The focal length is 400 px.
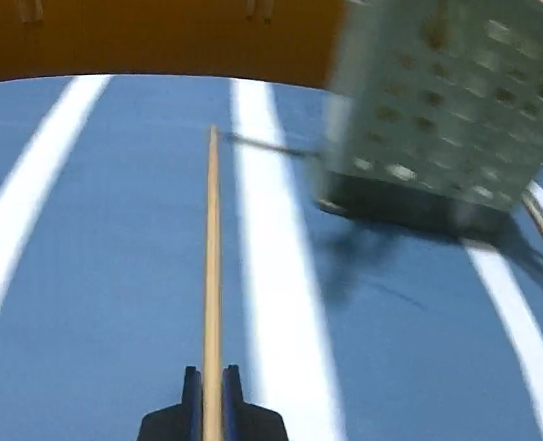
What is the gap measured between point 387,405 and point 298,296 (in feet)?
0.191

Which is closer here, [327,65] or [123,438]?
[123,438]

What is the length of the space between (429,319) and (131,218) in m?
0.146

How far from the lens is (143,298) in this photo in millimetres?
145

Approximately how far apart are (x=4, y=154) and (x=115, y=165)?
78mm

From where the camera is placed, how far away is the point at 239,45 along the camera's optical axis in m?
1.271

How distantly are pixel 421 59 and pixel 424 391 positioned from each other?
5.34 inches

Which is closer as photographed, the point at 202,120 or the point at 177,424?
the point at 177,424

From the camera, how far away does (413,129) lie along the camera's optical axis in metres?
0.177

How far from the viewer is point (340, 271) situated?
17.7cm

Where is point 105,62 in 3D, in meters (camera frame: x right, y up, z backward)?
(-0.559, 0.586, -1.236)

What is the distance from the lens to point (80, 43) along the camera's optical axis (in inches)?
45.75

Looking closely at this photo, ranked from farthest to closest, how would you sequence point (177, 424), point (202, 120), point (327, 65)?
point (327, 65) > point (202, 120) > point (177, 424)

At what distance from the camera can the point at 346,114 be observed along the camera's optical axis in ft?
0.588

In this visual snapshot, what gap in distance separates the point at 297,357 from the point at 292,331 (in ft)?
0.038

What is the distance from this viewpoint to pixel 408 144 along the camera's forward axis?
18.3 cm

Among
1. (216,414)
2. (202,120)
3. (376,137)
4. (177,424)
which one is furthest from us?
(202,120)

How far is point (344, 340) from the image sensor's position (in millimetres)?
149

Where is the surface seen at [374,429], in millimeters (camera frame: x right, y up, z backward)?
(39, -72, -122)

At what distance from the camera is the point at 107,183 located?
0.195 metres

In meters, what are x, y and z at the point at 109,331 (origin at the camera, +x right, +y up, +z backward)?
(-0.059, -0.040, -0.131)

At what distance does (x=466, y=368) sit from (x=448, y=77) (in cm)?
12.6

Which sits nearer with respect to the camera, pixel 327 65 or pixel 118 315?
pixel 118 315
